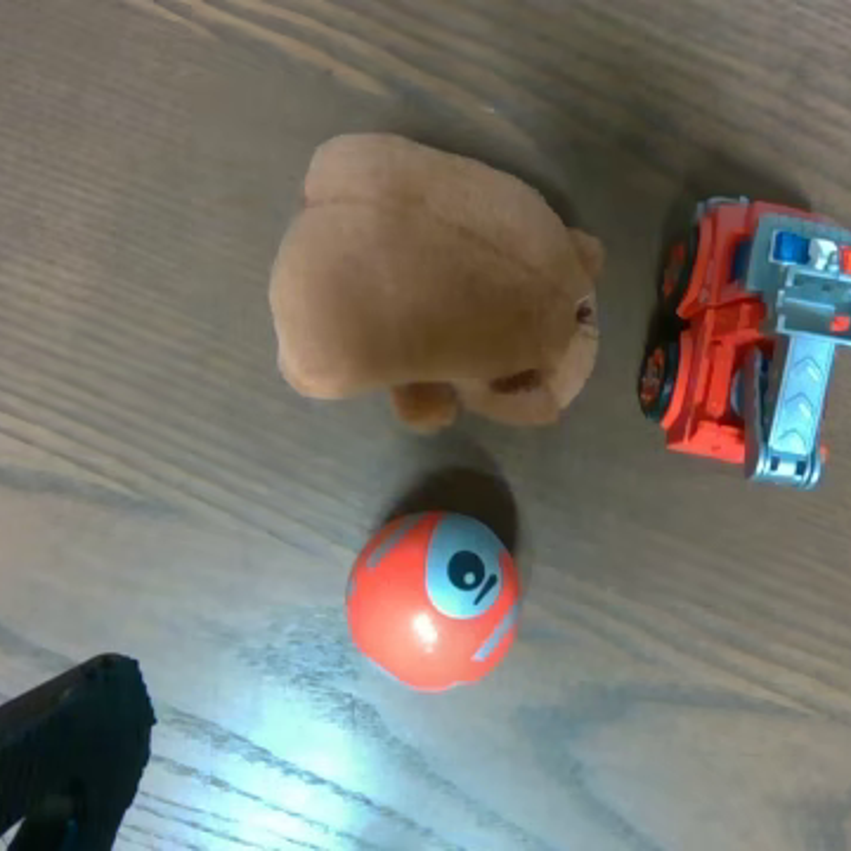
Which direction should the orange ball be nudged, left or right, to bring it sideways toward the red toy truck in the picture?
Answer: right
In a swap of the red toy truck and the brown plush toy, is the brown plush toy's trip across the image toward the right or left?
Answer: right
